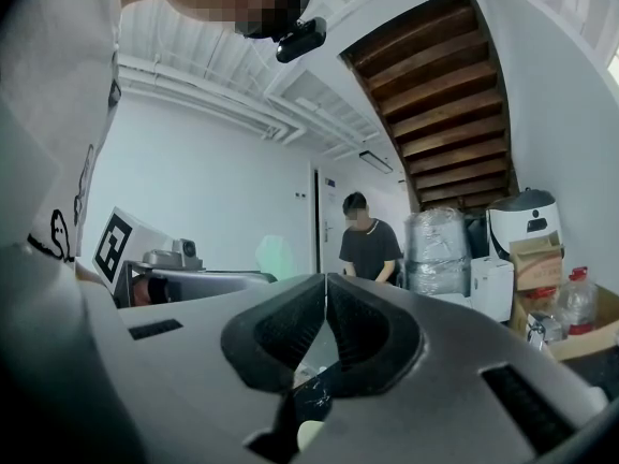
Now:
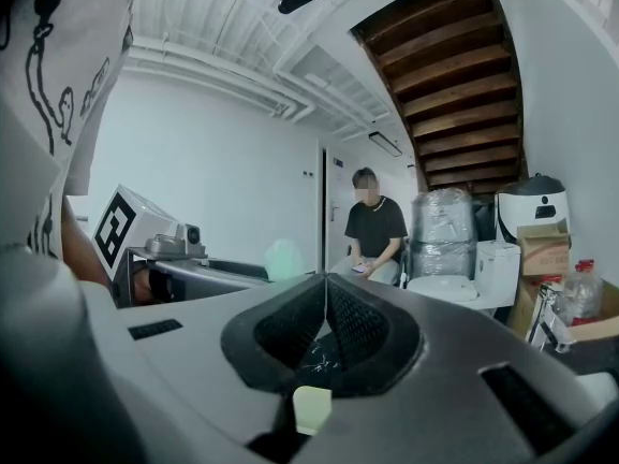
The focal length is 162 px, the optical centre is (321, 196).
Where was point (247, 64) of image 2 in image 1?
[238, 88]
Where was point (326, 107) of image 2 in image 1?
[317, 129]
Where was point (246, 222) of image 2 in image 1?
[239, 247]
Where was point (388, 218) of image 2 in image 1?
[382, 240]
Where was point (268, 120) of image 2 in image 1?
[260, 143]
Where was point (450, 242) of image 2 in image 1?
[444, 260]
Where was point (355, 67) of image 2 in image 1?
[345, 90]
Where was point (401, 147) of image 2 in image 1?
[392, 164]
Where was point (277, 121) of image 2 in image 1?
[268, 144]
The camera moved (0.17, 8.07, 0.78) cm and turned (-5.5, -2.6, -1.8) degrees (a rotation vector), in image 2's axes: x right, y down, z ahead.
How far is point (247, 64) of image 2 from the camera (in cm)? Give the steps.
Match in image 1: (238, 88)
Lens distortion: too large to triangulate
Estimated depth: about 151.3 cm
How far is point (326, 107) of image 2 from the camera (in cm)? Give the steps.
Match in image 1: (317, 129)
Lens distortion: too large to triangulate
Estimated depth: about 219.6 cm
